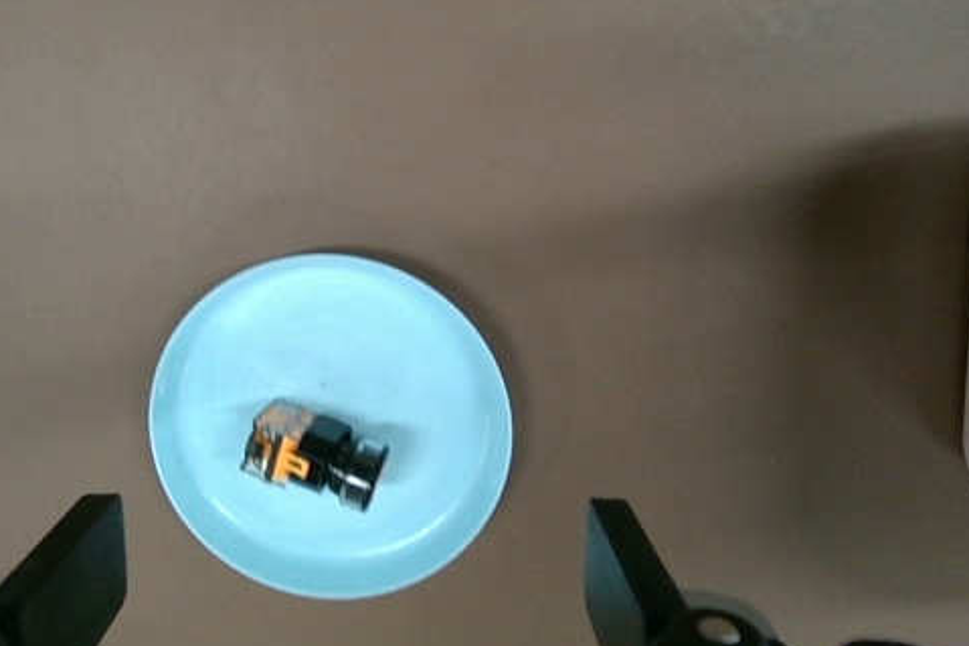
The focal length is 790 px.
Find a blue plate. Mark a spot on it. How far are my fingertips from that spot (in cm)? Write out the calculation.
Where the fingertips would meet: pixel (355, 542), depth ~ 16.4 cm
Blue plate: pixel (338, 333), depth ~ 39.9 cm
Forward = object depth - fingertip depth = 39.9 - 16.4 = 23.5 cm
Right of the fingertips ~ -2.3 cm
Down from the fingertips ~ -1.8 cm
Straight-line distance = sqrt(forward**2 + right**2 + down**2) = sqrt(23.5**2 + (-2.3)**2 + (-1.8)**2) = 23.7 cm
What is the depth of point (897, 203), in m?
0.377
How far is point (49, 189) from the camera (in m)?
0.398
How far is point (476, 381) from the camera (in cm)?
39.6
